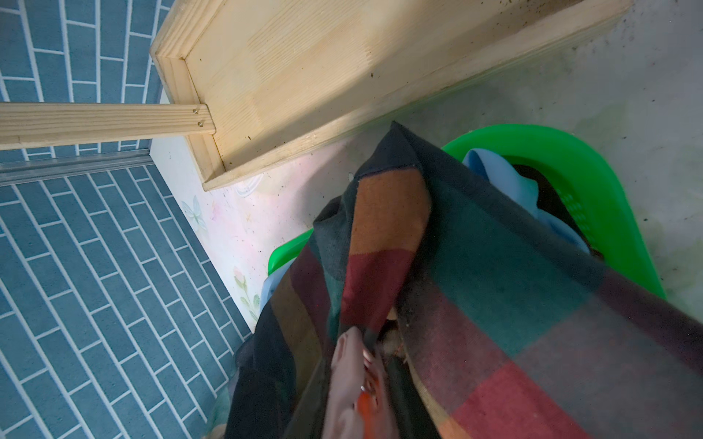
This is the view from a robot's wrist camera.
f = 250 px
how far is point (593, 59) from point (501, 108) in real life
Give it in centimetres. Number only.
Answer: 6.3
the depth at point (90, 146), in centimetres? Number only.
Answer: 60.8
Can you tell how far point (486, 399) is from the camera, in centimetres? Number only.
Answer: 10.2
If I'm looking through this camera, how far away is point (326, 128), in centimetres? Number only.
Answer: 27.5
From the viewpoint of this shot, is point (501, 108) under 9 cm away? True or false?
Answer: False.
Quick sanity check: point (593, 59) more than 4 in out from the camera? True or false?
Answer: True.
